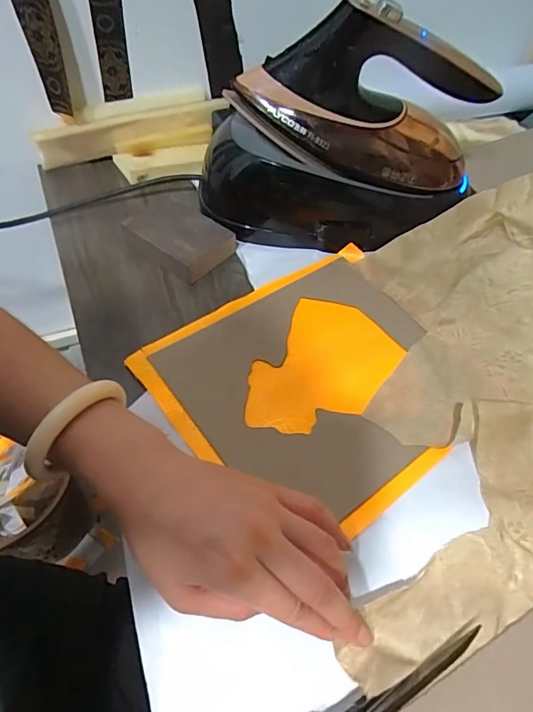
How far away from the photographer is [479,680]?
0.269m

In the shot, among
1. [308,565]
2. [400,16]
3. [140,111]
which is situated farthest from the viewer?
[140,111]

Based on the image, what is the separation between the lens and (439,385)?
401 millimetres

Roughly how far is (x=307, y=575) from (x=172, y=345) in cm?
22.9

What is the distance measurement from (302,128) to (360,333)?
7.77 inches

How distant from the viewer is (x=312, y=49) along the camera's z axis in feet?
1.296

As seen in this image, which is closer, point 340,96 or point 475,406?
point 475,406

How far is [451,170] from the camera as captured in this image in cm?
47.4

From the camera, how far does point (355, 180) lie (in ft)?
1.473

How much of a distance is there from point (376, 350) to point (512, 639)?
234 mm

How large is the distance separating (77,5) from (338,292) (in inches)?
14.66

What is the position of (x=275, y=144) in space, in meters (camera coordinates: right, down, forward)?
(0.008, -0.202, 0.432)

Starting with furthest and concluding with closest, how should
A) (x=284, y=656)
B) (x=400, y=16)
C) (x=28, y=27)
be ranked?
(x=28, y=27)
(x=400, y=16)
(x=284, y=656)

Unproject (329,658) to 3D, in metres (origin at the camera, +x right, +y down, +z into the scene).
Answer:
(0.038, 0.183, 0.275)

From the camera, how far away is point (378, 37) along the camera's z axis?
0.387 meters

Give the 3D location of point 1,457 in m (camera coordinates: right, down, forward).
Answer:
(-0.495, 0.190, 0.856)

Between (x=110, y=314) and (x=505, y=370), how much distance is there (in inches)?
14.59

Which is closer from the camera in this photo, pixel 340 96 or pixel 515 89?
pixel 340 96

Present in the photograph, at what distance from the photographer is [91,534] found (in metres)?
0.991

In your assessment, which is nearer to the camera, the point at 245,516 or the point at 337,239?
the point at 245,516

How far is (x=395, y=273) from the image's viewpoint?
47.9cm

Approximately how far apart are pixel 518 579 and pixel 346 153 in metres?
0.389

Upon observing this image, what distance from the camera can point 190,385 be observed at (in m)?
0.383
